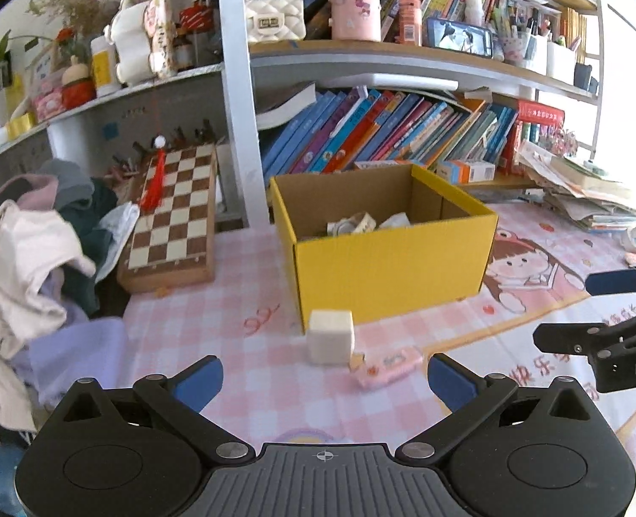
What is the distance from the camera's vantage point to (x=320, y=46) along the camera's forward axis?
0.448m

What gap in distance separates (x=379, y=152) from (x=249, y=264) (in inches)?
14.48

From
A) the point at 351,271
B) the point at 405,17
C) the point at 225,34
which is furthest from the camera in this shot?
the point at 405,17

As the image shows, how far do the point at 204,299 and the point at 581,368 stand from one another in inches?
19.27

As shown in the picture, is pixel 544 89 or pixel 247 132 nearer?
pixel 247 132

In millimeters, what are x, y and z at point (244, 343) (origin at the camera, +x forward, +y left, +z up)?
(339, 83, -94)

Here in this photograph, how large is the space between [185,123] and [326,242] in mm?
635

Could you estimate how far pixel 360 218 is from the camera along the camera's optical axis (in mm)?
476

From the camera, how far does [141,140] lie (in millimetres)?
701

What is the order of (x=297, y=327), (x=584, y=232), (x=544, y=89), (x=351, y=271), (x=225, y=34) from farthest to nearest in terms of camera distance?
1. (x=544, y=89)
2. (x=584, y=232)
3. (x=225, y=34)
4. (x=297, y=327)
5. (x=351, y=271)

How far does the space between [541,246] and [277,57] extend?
0.622 meters

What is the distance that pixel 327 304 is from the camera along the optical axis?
327 mm

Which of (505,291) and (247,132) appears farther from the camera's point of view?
(247,132)

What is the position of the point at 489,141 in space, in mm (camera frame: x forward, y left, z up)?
(668, -420, 297)

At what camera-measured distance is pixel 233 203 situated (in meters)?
0.633

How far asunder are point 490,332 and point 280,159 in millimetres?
491

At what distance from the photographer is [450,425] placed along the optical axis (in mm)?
64

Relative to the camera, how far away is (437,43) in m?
0.482

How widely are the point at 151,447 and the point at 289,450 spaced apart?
31 mm

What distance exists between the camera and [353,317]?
1.139ft

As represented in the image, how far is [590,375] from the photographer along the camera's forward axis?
0.246 m

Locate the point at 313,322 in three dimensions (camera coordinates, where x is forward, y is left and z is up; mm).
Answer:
(289, 4, -59)
